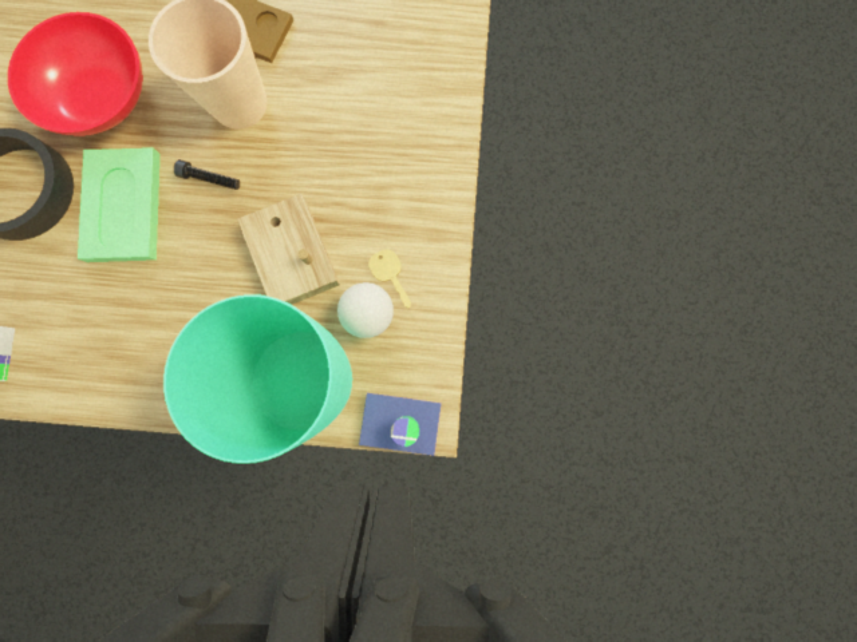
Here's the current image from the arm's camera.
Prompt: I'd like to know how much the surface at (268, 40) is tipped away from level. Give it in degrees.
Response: 1

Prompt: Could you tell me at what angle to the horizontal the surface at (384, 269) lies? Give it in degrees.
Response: 0

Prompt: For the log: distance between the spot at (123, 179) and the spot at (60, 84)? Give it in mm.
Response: 112

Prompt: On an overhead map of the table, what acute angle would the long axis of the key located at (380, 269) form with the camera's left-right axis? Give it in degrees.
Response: 60

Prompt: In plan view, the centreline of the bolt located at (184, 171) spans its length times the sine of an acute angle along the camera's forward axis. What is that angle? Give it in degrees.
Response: 16

